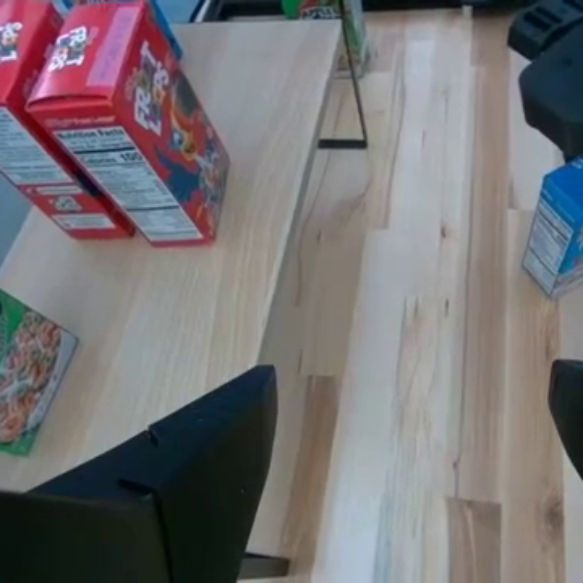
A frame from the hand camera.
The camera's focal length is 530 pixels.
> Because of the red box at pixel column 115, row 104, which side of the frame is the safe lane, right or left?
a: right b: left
a: right
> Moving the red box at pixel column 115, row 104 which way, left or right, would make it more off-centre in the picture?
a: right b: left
b: left
